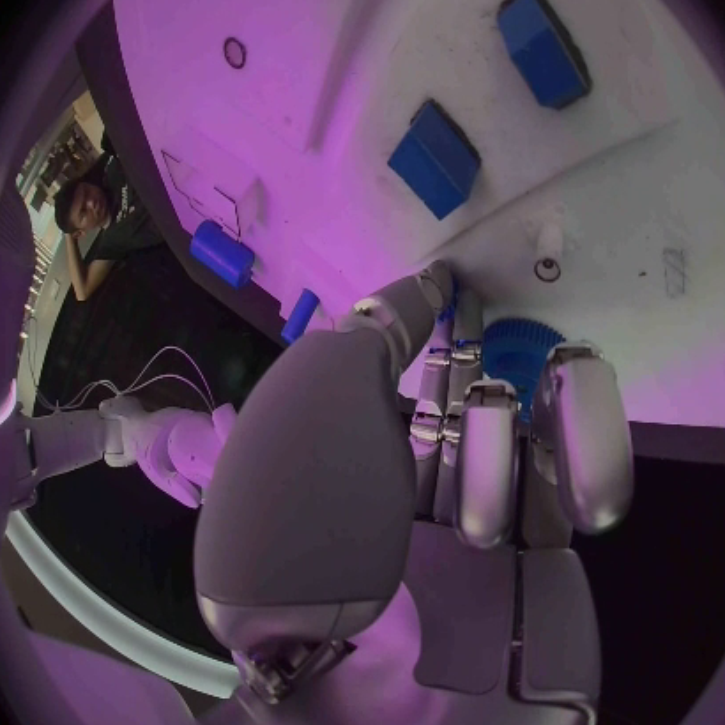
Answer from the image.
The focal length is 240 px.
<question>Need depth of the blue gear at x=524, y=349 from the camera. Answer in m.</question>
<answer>0.107</answer>
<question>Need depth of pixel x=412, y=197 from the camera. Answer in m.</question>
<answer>0.084</answer>
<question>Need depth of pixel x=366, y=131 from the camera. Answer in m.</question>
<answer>0.072</answer>
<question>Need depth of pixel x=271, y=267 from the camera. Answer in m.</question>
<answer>0.229</answer>
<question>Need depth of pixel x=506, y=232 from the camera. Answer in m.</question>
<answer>0.079</answer>
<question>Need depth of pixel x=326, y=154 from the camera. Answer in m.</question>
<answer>0.095</answer>
